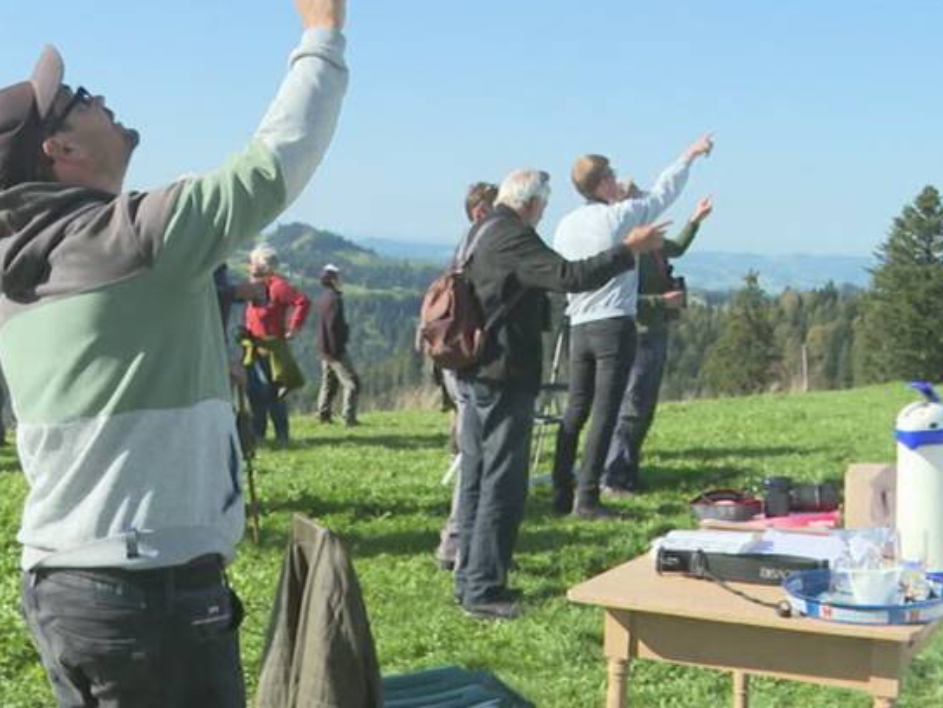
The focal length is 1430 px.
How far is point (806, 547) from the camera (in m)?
3.734
